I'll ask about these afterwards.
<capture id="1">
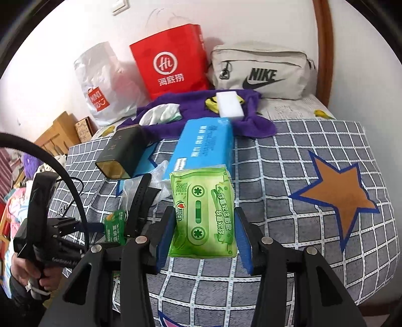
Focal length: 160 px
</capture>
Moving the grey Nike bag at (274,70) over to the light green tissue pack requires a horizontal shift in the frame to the left.
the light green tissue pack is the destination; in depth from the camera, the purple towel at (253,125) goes closer
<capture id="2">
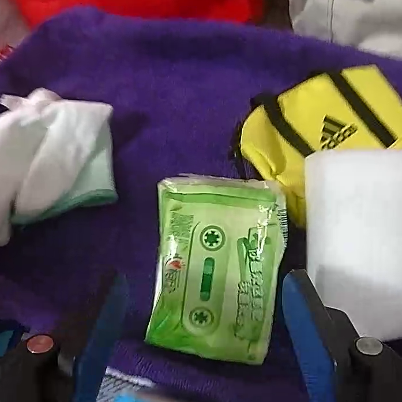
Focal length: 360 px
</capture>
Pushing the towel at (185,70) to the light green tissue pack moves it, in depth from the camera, closer
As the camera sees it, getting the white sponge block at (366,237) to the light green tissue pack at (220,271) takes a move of 0.057m to the left, 0.014m down and 0.010m forward.
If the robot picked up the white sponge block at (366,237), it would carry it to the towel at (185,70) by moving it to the left in the frame.
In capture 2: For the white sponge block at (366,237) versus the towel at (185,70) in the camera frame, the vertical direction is down.
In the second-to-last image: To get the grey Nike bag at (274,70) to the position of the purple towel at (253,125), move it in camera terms 0.114m to the left, 0.212m down and 0.071m back.
